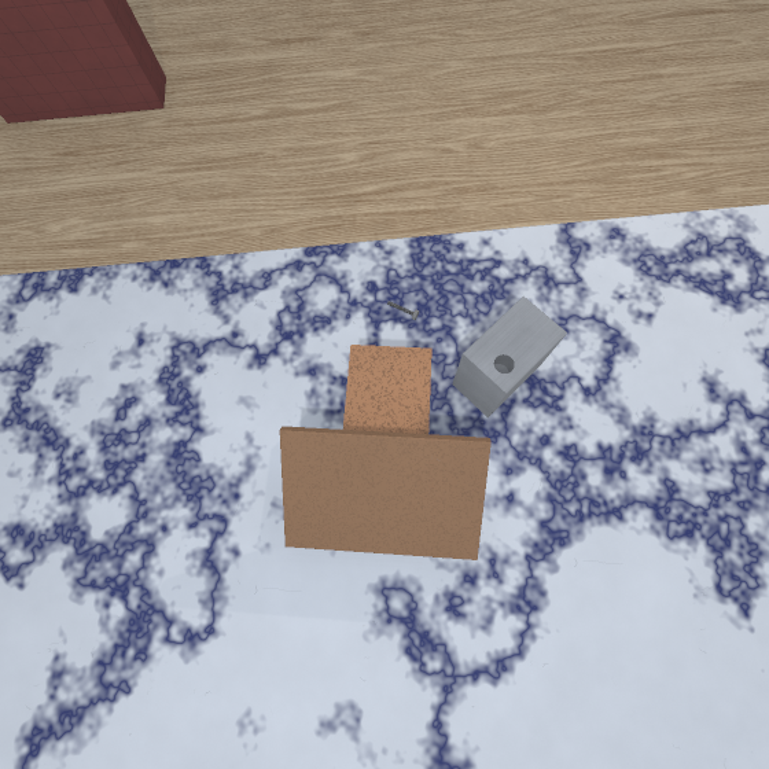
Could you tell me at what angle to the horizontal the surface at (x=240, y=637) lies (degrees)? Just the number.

0

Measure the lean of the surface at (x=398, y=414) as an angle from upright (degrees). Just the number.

90

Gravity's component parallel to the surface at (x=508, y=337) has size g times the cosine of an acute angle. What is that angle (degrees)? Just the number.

90

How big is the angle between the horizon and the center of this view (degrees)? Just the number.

73

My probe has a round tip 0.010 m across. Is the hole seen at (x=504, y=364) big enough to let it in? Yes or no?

yes

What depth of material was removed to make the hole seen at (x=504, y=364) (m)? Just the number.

0.020

